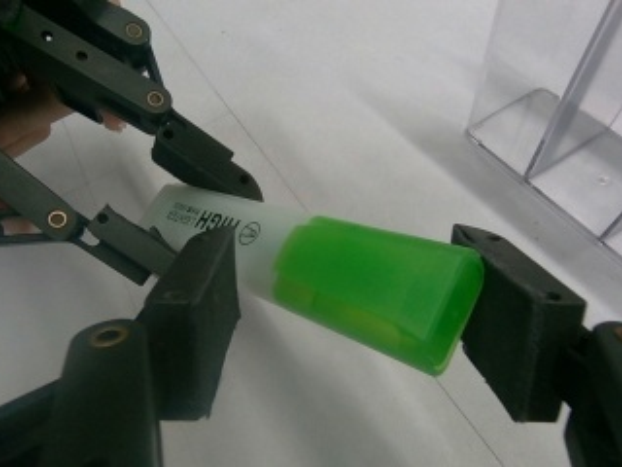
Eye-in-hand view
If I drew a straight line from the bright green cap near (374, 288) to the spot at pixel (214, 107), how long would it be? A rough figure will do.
20cm
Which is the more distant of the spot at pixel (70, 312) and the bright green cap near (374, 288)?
the spot at pixel (70, 312)
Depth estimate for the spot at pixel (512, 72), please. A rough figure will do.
19cm
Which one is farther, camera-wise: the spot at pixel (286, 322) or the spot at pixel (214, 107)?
the spot at pixel (214, 107)
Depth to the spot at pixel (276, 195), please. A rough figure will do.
22cm
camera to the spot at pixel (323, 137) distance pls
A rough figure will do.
23cm
